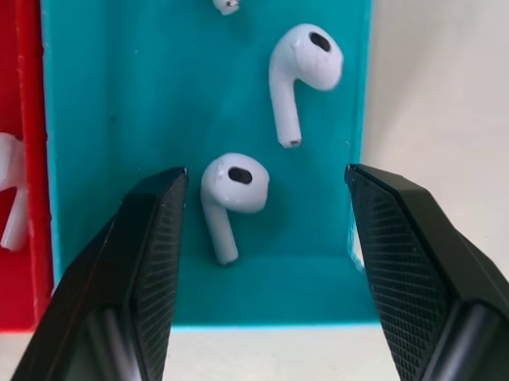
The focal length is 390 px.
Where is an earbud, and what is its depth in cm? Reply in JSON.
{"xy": [235, 181], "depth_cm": 11.0}
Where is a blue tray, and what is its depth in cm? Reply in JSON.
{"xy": [157, 87], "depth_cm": 11.7}
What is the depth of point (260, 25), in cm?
11.9
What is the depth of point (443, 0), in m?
0.132
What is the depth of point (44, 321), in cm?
5.9
